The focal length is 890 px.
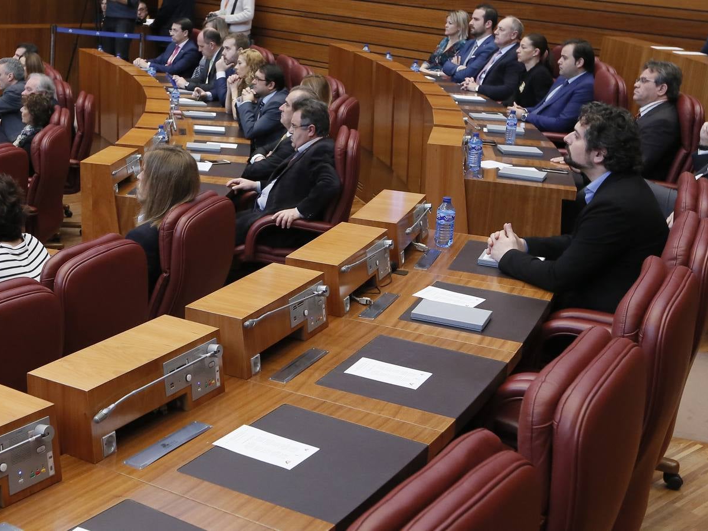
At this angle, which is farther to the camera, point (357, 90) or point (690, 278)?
point (357, 90)

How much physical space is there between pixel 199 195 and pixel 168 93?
345 centimetres

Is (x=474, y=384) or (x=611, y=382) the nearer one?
(x=611, y=382)

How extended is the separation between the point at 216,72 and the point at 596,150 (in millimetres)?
4676

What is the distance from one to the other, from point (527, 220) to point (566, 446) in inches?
108

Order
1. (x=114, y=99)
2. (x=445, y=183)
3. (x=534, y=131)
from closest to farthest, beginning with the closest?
(x=445, y=183)
(x=534, y=131)
(x=114, y=99)

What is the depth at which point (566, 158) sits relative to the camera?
180 inches

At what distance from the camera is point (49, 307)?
231cm

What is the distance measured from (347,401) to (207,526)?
2.03 feet

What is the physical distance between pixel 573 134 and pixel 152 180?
1618 mm

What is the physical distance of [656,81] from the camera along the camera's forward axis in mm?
4887

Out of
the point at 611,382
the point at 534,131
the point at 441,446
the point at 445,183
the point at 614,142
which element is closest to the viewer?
the point at 611,382

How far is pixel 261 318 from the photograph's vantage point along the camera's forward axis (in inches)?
89.0

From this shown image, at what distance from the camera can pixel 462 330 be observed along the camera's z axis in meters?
2.68

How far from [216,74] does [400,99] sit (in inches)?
60.1

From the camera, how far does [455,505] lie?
125cm

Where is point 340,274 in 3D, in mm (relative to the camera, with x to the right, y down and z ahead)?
(-40, 28, 2692)

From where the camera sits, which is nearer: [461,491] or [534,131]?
[461,491]

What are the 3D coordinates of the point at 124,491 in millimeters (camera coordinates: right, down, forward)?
(-450, 443, 1748)

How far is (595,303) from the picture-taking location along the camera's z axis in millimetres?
3092

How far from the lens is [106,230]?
410 centimetres

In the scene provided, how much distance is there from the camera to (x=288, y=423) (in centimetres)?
206

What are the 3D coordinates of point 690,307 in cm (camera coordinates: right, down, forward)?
(82, 10, 217)
